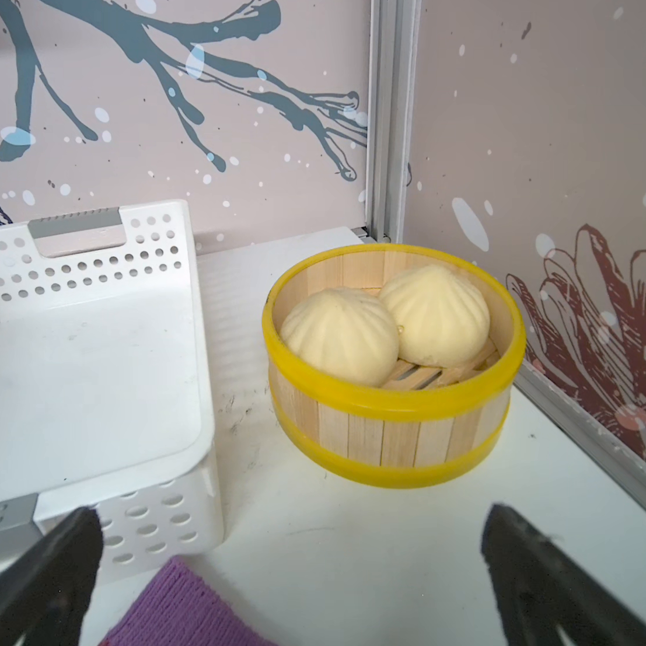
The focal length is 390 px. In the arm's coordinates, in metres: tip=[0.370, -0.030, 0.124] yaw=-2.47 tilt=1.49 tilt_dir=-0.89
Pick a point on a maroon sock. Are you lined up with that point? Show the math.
Maroon sock: pixel (182, 609)
Going straight down, the gripper lands: below the image
Offset right in the image ~ -0.053 m
Offset up in the image ~ 0.028 m
Image right, in the arm's axes = (cos(yaw), sin(yaw)) = (cos(-2.47), sin(-2.47)) = (-0.783, -0.622)
Image up, in the arm's axes = (-sin(yaw), cos(yaw)) = (0.622, -0.783)
Move = offset right * image right + offset up * image up = -0.053 * (-0.783, -0.622) + 0.028 * (0.622, -0.783) = (0.059, 0.011) m
New position = tip + move = (0.370, -0.030) + (0.059, 0.011) = (0.429, -0.019) m
Distance to move = sqrt(0.059**2 + 0.011**2) = 0.060 m
Lined up (within 0.02 m)? 0.060 >= 0.02, so no
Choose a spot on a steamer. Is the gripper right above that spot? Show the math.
Steamer: pixel (395, 405)
Going straight down, the gripper lands: below the image
Offset right in the image ~ 0.048 m
Offset up in the image ~ 0.084 m
Image right, in the arm's axes = (cos(yaw), sin(yaw)) = (cos(-2.47), sin(-2.47)) = (-0.783, -0.622)
Image up, in the arm's axes = (-sin(yaw), cos(yaw)) = (0.622, -0.783)
Move = offset right * image right + offset up * image up = 0.048 * (-0.783, -0.622) + 0.084 * (0.622, -0.783) = (0.015, -0.096) m
New position = tip + move = (0.370, -0.030) + (0.015, -0.096) = (0.385, -0.126) m
Distance to move = sqrt(0.015**2 + (-0.096)**2) = 0.097 m
Lined up (within 0.02 m)? 0.097 >= 0.02, so no
